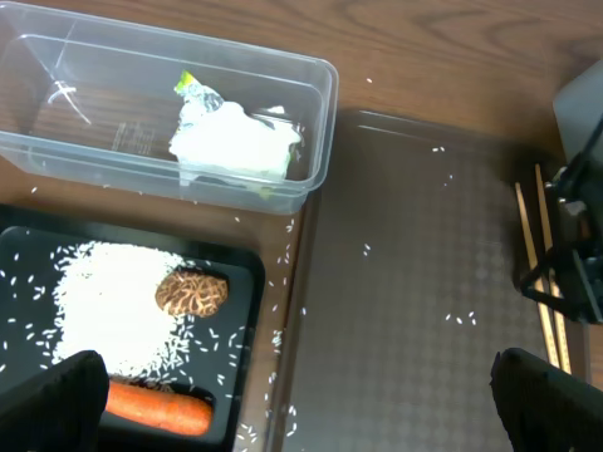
In this image, the depth of the carrot is roughly 33.1 centimetres.
To face the carrot head-on, the hand should translate 10.1 centimetres to the left and 21.1 centimetres down.
The lateral shift required before the jaws line up with the wooden chopstick at (559, 340) is 25.9 centimetres to the right.
